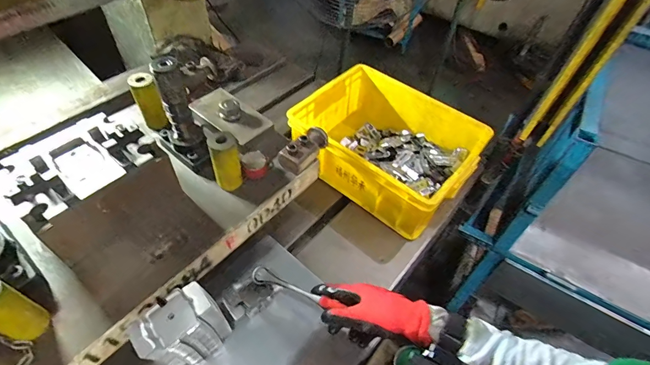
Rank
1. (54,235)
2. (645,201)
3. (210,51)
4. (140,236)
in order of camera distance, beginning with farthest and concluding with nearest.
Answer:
(645,201), (210,51), (140,236), (54,235)

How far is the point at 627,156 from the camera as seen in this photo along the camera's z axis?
1.27m

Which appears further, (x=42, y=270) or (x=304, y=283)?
(x=304, y=283)

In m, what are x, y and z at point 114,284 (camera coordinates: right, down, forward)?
(-0.276, 0.134, 0.460)

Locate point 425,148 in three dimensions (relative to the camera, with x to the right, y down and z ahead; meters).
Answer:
(0.217, -0.075, 0.774)

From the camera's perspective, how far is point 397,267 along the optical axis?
0.66m

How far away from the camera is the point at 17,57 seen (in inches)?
40.14

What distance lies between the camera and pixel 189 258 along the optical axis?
1.620ft

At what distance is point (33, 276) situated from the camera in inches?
17.47

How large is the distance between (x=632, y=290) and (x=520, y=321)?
0.57 metres

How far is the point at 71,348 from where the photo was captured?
1.350ft

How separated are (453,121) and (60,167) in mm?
701

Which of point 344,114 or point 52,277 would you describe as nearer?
point 52,277

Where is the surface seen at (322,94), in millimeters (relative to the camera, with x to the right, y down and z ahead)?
(-5, -196, 785)

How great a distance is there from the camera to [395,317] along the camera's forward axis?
44.5 centimetres

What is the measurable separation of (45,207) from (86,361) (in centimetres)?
19.1

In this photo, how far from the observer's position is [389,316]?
0.45m

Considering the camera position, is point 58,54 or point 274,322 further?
point 58,54

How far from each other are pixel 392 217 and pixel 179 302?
40.6 cm

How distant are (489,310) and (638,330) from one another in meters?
0.61

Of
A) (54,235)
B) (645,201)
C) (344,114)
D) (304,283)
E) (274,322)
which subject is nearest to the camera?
(54,235)

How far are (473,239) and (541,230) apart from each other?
0.19 m

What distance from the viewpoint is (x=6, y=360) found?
401 mm
